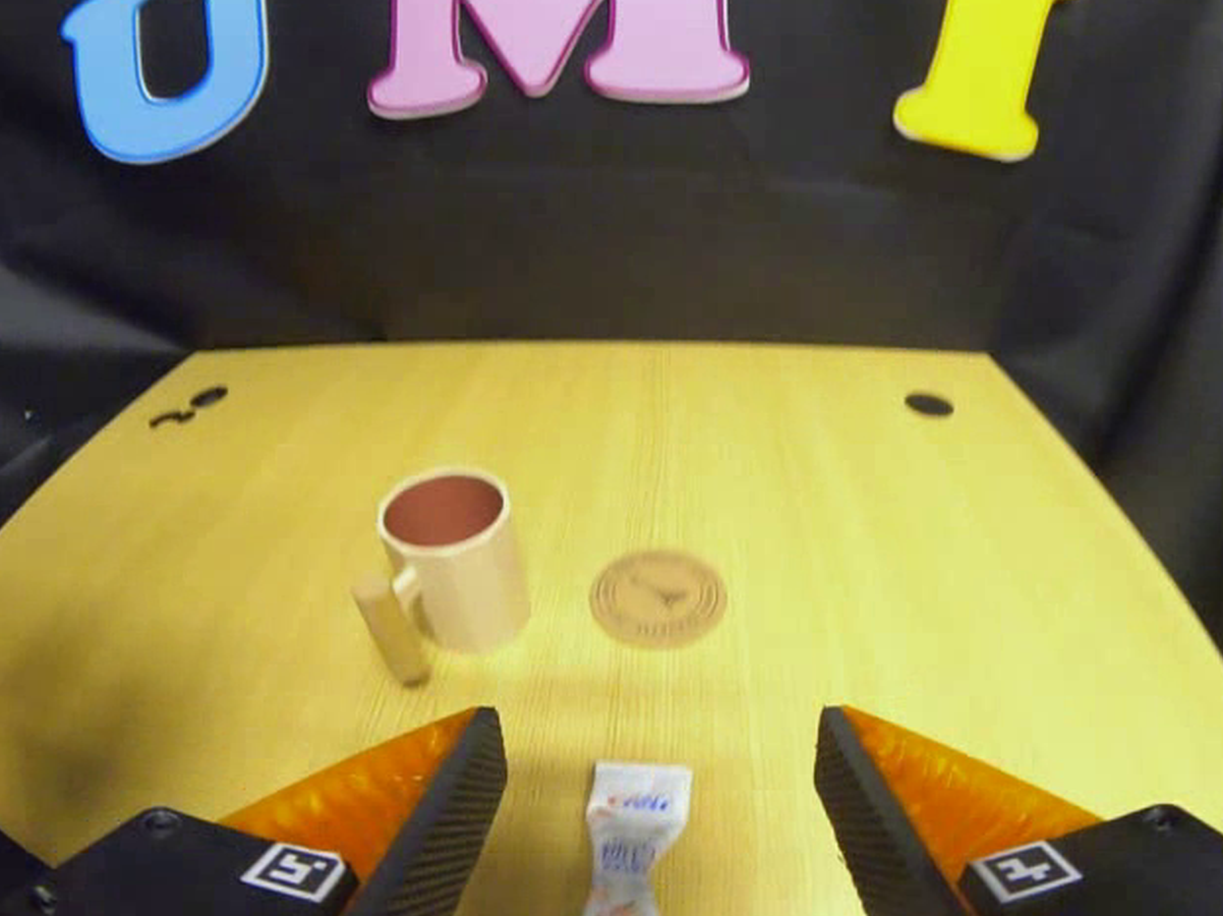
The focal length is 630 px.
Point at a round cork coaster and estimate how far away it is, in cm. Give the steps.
Position in the image: (659, 588)
Opposite edges: (590, 599), (724, 599)
Size in the image = 724 - 590 = 134 px
Physical size: about 9.2 cm
Distance from the camera = focal length * physical size / size in the image = 630 * 9.2 / 134 = 43.3 cm
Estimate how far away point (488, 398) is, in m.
0.633
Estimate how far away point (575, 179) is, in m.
0.579
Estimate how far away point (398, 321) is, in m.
0.705
